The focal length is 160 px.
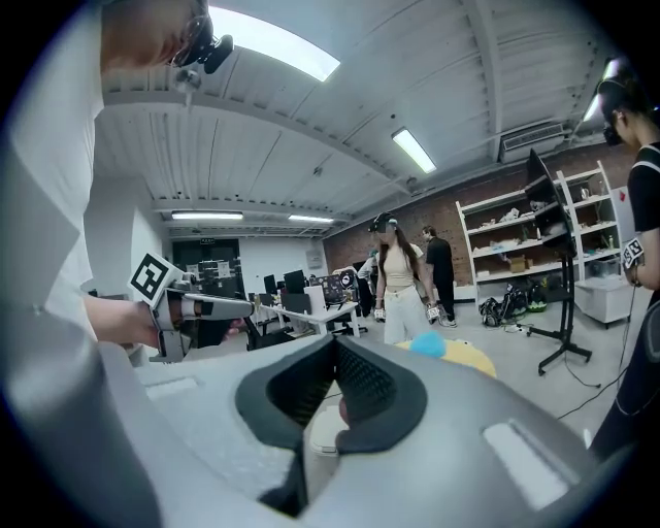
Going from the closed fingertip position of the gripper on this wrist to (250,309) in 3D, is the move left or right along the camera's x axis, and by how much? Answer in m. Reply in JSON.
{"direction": "left", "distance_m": 0.128}

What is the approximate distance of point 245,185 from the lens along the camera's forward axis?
7.652 feet

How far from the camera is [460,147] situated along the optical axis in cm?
196.3

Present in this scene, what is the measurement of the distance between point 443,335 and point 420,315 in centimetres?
124.3

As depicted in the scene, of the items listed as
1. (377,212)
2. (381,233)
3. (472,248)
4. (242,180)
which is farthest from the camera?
(377,212)

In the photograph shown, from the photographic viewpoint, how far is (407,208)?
3.641m

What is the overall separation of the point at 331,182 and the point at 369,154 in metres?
0.917

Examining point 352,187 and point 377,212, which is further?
point 377,212

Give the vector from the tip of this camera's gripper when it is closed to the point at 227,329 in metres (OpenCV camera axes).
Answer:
(-0.174, 0.067, 0.115)

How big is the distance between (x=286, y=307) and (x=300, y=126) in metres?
2.330

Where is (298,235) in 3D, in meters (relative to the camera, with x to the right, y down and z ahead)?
(-1.193, -0.795, 5.154)

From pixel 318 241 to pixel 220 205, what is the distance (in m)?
3.865

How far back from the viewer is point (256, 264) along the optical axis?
446.2cm

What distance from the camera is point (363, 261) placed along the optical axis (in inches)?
176.09

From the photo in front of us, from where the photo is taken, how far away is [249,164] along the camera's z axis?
188.7 cm

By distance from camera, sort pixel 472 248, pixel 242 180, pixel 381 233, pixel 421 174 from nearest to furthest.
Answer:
1. pixel 381 233
2. pixel 242 180
3. pixel 472 248
4. pixel 421 174

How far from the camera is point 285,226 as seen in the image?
4.147 metres

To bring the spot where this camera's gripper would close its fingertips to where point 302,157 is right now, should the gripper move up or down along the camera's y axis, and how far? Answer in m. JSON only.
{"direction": "up", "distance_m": 1.542}

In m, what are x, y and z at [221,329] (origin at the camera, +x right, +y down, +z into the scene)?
(-0.188, 0.117, 0.213)

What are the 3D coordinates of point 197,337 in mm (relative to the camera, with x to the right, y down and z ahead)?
(-223, 129, 190)

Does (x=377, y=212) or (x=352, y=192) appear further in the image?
(x=377, y=212)

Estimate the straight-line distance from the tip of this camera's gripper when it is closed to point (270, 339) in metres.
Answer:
2.139

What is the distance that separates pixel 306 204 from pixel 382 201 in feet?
6.727

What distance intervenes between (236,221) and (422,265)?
150.95 inches

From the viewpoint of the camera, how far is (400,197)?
3672 mm

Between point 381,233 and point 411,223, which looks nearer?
point 381,233

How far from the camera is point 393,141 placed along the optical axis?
6.311 feet
